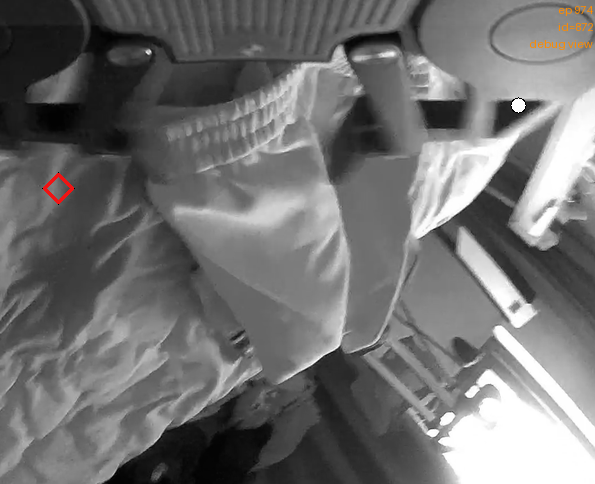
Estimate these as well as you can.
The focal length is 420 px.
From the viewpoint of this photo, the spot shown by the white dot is 79 millimeters away.
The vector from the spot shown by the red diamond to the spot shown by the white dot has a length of 267 millimeters.
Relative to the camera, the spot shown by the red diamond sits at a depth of 246 millimeters.
